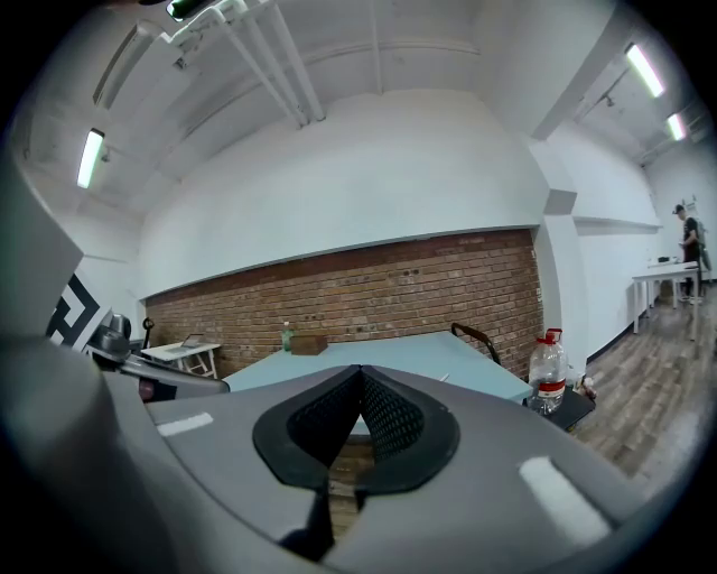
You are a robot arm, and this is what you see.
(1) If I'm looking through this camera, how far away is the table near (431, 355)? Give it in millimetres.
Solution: Roughly 705 mm
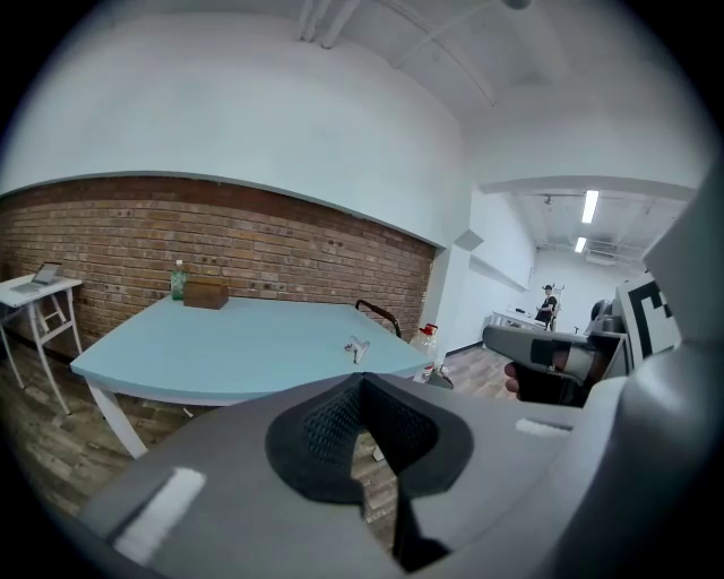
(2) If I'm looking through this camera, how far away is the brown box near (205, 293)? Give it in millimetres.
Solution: Roughly 612 mm
